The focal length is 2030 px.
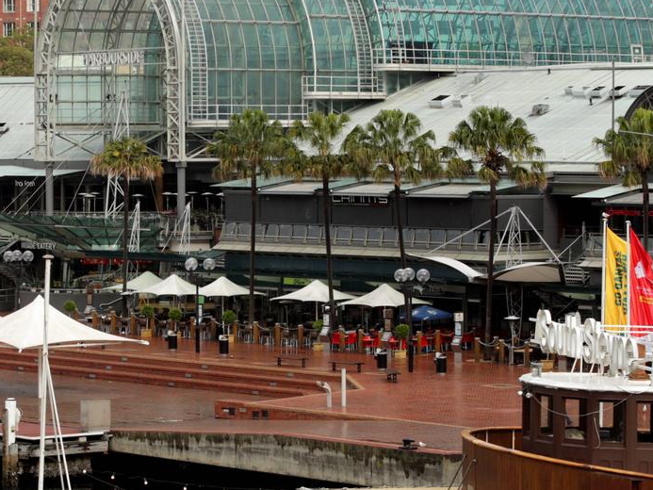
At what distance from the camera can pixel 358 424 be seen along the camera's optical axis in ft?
201

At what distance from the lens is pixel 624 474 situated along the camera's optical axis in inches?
1477

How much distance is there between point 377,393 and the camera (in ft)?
227

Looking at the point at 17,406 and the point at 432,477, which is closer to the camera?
the point at 432,477

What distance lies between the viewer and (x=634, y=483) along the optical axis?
37.5m

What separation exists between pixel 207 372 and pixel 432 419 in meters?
16.8

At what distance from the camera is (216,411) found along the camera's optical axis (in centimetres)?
6598

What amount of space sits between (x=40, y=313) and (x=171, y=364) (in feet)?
34.2

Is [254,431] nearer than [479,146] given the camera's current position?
Yes

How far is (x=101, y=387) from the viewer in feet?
250

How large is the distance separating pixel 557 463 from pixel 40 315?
109 feet

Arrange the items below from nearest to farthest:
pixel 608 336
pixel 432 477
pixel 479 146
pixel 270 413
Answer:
pixel 608 336, pixel 432 477, pixel 270 413, pixel 479 146

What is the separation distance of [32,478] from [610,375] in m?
26.7

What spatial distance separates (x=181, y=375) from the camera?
77479mm

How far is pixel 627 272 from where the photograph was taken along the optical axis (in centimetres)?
5124

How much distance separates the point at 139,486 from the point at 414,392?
12.2m

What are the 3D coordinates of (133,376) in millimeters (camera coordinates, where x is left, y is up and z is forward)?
(7439, -5061, 78169)

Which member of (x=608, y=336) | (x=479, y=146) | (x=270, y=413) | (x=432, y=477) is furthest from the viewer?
(x=479, y=146)

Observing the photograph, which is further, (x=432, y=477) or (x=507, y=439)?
(x=432, y=477)

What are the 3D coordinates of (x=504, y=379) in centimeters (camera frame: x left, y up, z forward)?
(-638, -481, 7266)

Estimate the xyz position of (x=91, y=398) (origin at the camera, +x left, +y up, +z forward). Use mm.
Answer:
(8334, -5437, 72112)

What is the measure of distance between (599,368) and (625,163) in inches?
1430

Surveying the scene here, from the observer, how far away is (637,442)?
38.7 meters
